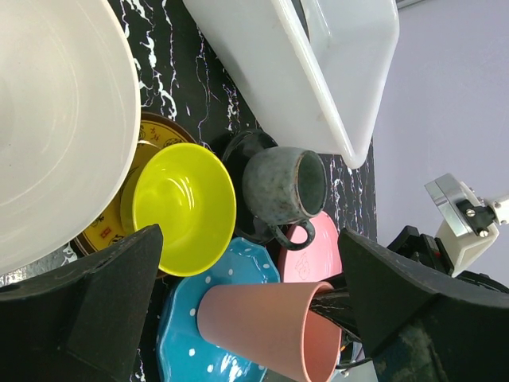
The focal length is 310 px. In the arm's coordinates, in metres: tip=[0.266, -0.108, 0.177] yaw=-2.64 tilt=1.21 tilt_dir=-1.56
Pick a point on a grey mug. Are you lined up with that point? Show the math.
Grey mug: pixel (283, 178)
Going straight down, the gripper lands at: (94, 229)
Error right in the picture ≈ 0.164 m
Error up in the picture ≈ 0.056 m
Picture right, in the arm's axes = (cos(yaw), sin(yaw)) = (cos(-2.64), sin(-2.64)) = (-0.877, -0.481)
Picture up, in the arm's axes = (-sin(yaw), cos(yaw)) = (0.481, -0.877)
Move = error right * picture right + error up * picture up = 0.164 * (-0.877, -0.481) + 0.056 * (0.481, -0.877) = (-0.117, -0.128) m
New position = tip + move = (0.266, -0.108) + (-0.117, -0.128) = (0.149, -0.236) m
Length of the move = sqrt((-0.117)^2 + (-0.128)^2) = 0.173 m
Lined up (within 0.02 m)? 0.173 >= 0.02, so no
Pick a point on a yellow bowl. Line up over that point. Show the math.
Yellow bowl: pixel (184, 192)
Going straight down, the gripper lands at: (94, 229)
Error right in the picture ≈ 0.081 m
Error up in the picture ≈ 0.036 m
Picture right, in the arm's axes = (cos(yaw), sin(yaw)) = (cos(-2.64), sin(-2.64)) = (-0.877, -0.481)
Picture up, in the arm's axes = (-sin(yaw), cos(yaw)) = (0.481, -0.877)
Move = error right * picture right + error up * picture up = 0.081 * (-0.877, -0.481) + 0.036 * (0.481, -0.877) = (-0.054, -0.071) m
New position = tip + move = (0.266, -0.108) + (-0.054, -0.071) = (0.212, -0.179) m
Length of the move = sqrt((-0.054)^2 + (-0.071)^2) = 0.089 m
Lined up before the move (within 0.02 m)? 0.089 >= 0.02, so no
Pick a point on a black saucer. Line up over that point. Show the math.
Black saucer: pixel (248, 142)
Going straight down, the gripper lands at: (94, 229)
Error right in the picture ≈ 0.177 m
Error up in the picture ≈ 0.108 m
Picture right, in the arm's axes = (cos(yaw), sin(yaw)) = (cos(-2.64), sin(-2.64)) = (-0.877, -0.481)
Picture up, in the arm's axes = (-sin(yaw), cos(yaw)) = (0.481, -0.877)
Move = error right * picture right + error up * picture up = 0.177 * (-0.877, -0.481) + 0.108 * (0.481, -0.877) = (-0.103, -0.180) m
New position = tip + move = (0.266, -0.108) + (-0.103, -0.180) = (0.163, -0.288) m
Length of the move = sqrt((-0.103)^2 + (-0.180)^2) = 0.207 m
Lined up before the move (within 0.02 m)? 0.207 >= 0.02, so no
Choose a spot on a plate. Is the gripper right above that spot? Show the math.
Plate: pixel (186, 357)
Going straight down, the gripper lands at: (94, 229)
Error right in the picture ≈ 0.099 m
Error up in the picture ≈ -0.129 m
Picture right, in the arm's axes = (cos(yaw), sin(yaw)) = (cos(-2.64), sin(-2.64)) = (-0.877, -0.481)
Picture up, in the arm's axes = (-sin(yaw), cos(yaw)) = (0.481, -0.877)
Move = error right * picture right + error up * picture up = 0.099 * (-0.877, -0.481) + (-0.129) * (0.481, -0.877) = (-0.149, 0.066) m
New position = tip + move = (0.266, -0.108) + (-0.149, 0.066) = (0.117, -0.042) m
Length of the move = sqrt((-0.149)^2 + 0.066^2) = 0.163 m
Lined up (within 0.02 m)? 0.163 >= 0.02, so no
